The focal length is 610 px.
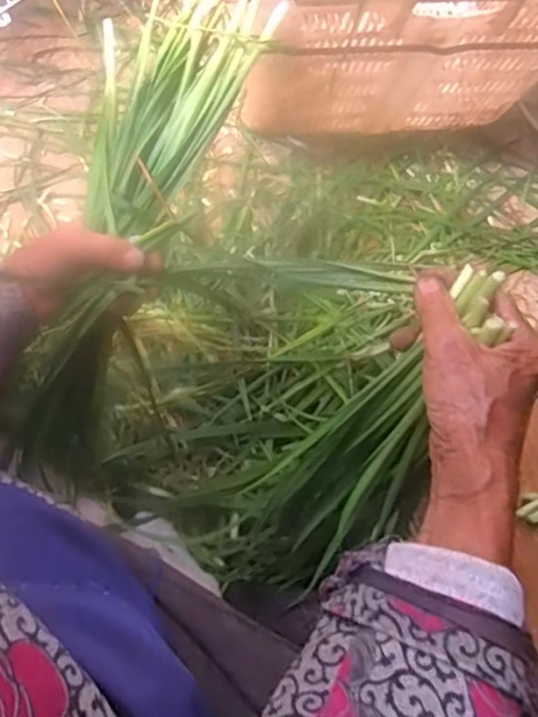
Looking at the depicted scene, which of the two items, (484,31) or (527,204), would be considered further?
(527,204)

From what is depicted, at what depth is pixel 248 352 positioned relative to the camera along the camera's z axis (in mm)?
779

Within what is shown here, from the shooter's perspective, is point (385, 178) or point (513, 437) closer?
point (513, 437)

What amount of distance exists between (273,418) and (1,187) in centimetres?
55.7

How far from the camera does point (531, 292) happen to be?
0.973 meters

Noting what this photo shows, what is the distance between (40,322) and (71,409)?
0.307 ft

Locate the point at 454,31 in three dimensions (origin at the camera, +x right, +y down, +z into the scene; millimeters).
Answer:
(220, -392, 699)

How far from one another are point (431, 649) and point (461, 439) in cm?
10.3

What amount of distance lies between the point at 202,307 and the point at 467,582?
544 mm

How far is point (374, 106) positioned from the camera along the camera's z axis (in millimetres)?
890

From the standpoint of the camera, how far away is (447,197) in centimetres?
96.4

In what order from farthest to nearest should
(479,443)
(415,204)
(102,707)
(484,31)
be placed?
(415,204), (484,31), (479,443), (102,707)

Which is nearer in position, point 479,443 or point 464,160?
point 479,443

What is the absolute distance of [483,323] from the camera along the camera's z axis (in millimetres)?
386

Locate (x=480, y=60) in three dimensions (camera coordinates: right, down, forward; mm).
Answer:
(275, -396, 780)

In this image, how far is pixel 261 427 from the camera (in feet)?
2.412

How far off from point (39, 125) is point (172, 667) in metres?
0.844

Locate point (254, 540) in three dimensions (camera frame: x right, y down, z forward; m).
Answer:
(-0.019, 0.175, 0.671)

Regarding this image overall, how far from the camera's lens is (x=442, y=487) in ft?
1.223

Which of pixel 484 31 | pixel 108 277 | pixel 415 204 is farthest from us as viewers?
pixel 415 204

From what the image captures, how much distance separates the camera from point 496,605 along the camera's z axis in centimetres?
33.4

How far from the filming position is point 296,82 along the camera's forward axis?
80.5cm

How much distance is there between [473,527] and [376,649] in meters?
0.077
